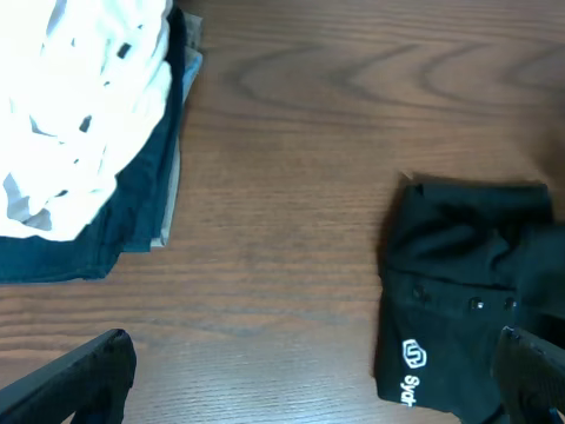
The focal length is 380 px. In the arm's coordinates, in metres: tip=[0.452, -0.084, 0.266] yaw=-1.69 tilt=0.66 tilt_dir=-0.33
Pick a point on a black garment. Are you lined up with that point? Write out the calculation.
Black garment: at (489, 269)
Spot straight below the gripper: (267, 300)
Gap right in the image ≈ 0.203 m
Gap up in the image ≈ 0.030 m
Image right, in the arm's axes = (cos(yaw), sin(yaw)) = (cos(-1.69), sin(-1.69)) = (-0.119, -0.993)
Image up, in the arm's axes = (-sin(yaw), cos(yaw)) = (0.993, -0.119)
Move = gap right · image right + gap up · image up = 0.203 · (-0.119, -0.993) + 0.030 · (0.993, -0.119) = (0.006, -0.205) m
Target = tip + move = (0.452, -0.084) + (0.006, -0.205) = (0.458, -0.289) m
Distance to move = √(0.006² + (-0.205)²) = 0.205 m
Lined up (within 0.02 m)? 0.205 ≥ 0.02, so no
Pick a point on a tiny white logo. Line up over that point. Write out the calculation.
Tiny white logo: at (414, 355)
Spot straight below the gripper: (267, 300)
Gap right in the image ≈ 0.136 m
Gap up in the image ≈ -0.048 m
Image right, in the arm's axes = (cos(yaw), sin(yaw)) = (cos(-1.69), sin(-1.69)) = (-0.119, -0.993)
Image up, in the arm's axes = (-sin(yaw), cos(yaw)) = (0.993, -0.119)
Move = gap right · image right + gap up · image up = 0.136 · (-0.119, -0.993) + (-0.048) · (0.993, -0.119) = (-0.064, -0.129) m
Target = tip + move = (0.452, -0.084) + (-0.064, -0.129) = (0.388, -0.213) m
Distance to move = √((-0.064)² + (-0.129)²) = 0.144 m
Lined up already (within 0.02 m)? 0.144 ≥ 0.02, so no
